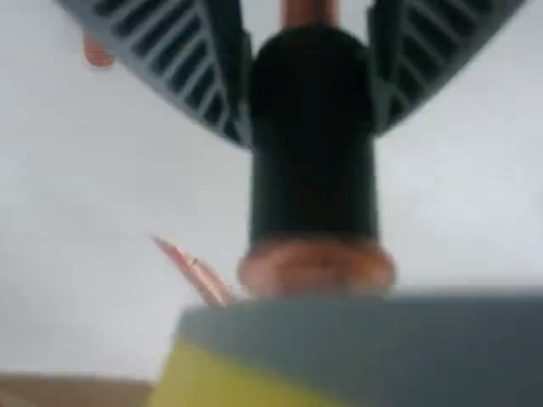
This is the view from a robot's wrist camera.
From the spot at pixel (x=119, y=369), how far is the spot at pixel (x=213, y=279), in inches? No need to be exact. 3 in
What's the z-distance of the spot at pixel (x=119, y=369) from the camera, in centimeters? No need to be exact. 23 cm
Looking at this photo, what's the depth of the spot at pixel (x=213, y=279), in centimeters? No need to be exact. 27 cm
